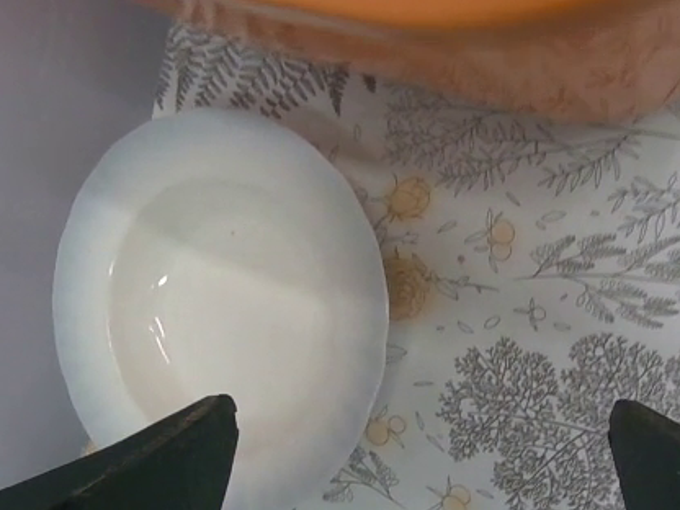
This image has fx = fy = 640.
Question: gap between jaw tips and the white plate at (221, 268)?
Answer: 0.193 metres.

